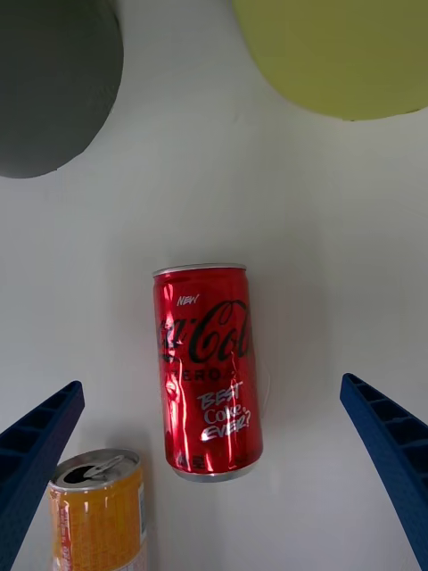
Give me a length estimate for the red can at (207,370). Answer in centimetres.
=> It comes to about 10.3 centimetres.
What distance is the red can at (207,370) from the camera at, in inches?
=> Roughly 6.6 inches from the viewpoint.
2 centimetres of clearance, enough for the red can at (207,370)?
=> no
